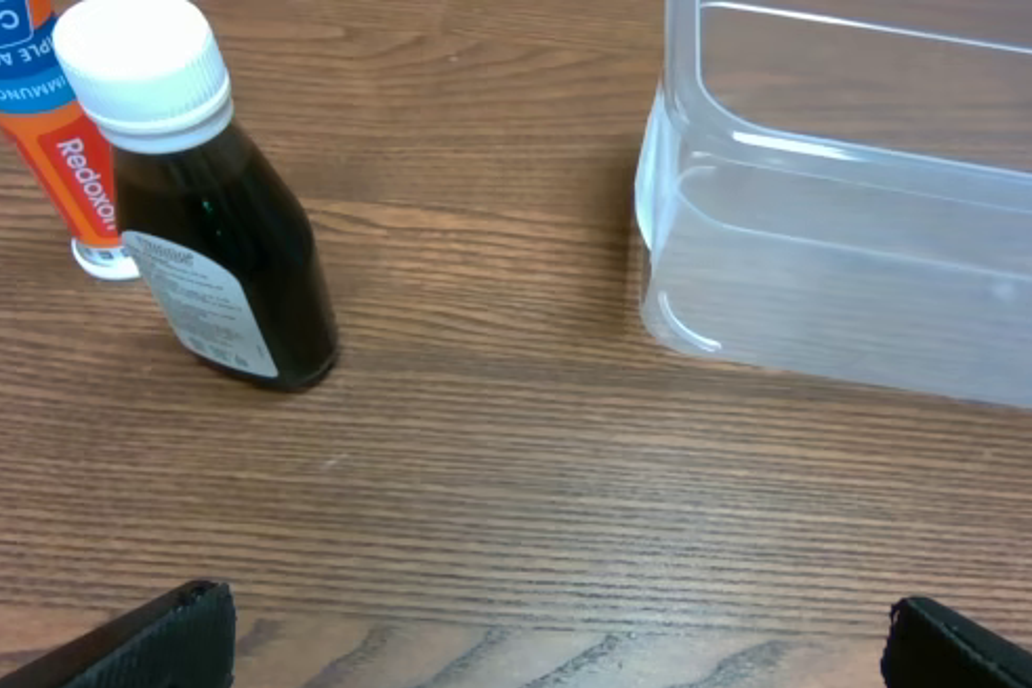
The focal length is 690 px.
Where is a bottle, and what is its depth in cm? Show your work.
Pixel: (215, 228)
Edges: (123, 230), (265, 158)
Apparent size = √((265 − 123)² + (230 − 158)²) = 159 px
Physical size ≈ 4.1 cm
Distance from the camera = focal length × physical size ÷ apparent size = 690 × 4.1 ÷ 159 = 17.8 cm
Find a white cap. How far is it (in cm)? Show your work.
Pixel: (137, 49)
Edges: (79, 96), (214, 44)
Apparent size = √((214 − 79)² + (96 − 44)²) = 145 px
Physical size ≈ 2.9 cm
Distance from the camera = focal length × physical size ÷ apparent size = 690 × 2.9 ÷ 145 = 13.8 cm
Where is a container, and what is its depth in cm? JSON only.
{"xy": [913, 238], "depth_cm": 19.3}
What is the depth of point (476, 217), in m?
0.273
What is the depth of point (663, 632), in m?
0.192
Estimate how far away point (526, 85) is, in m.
0.324
